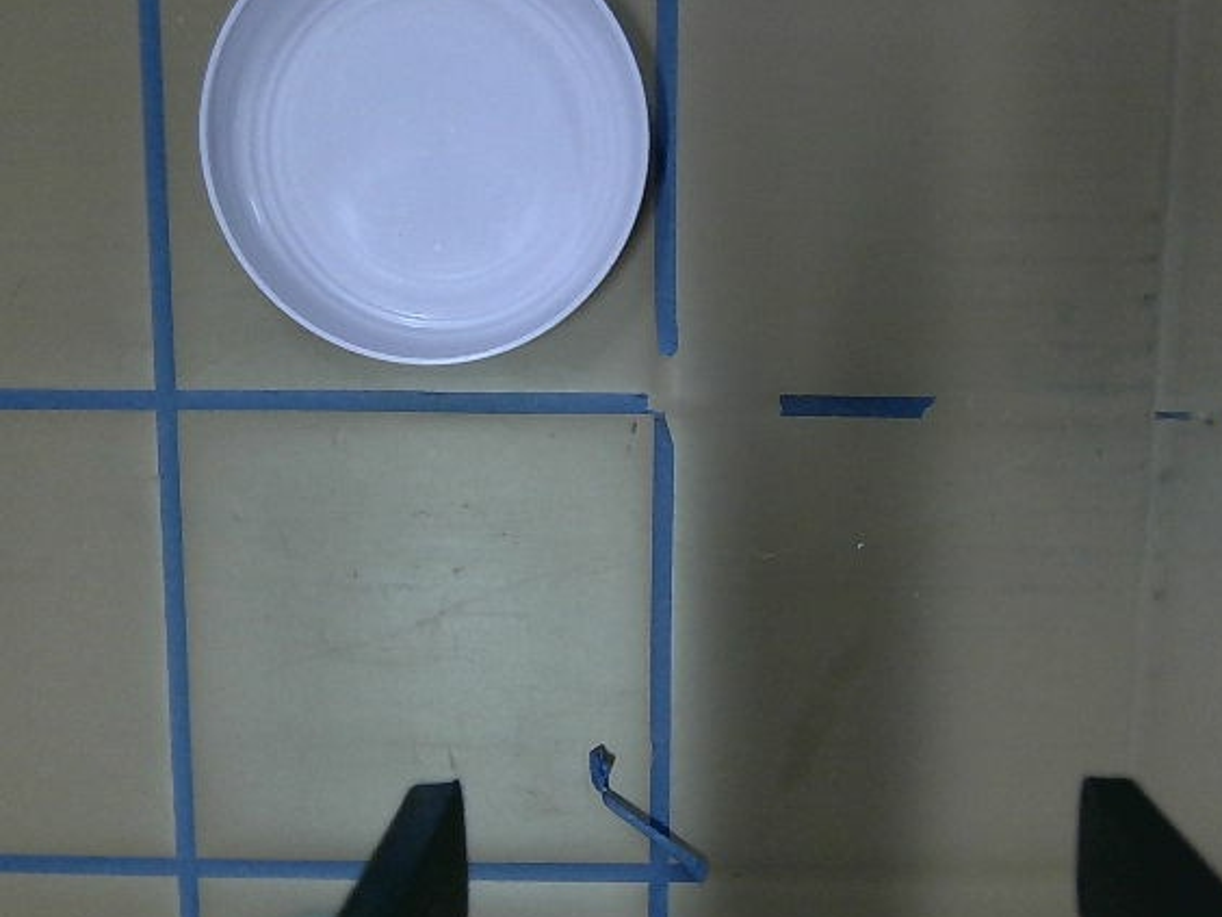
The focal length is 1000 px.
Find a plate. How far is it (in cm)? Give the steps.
Pixel: (425, 118)
Edges: (200, 135), (646, 135)
Apparent size = 646 − 200 = 446 px
Actual size ≈ 19.9 cm
Distance from the camera = focal length × actual size ÷ apparent size = 1000 × 19.9 ÷ 446 = 44.6 cm
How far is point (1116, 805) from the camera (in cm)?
12.7
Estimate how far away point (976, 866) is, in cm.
51.1
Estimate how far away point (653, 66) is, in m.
0.47
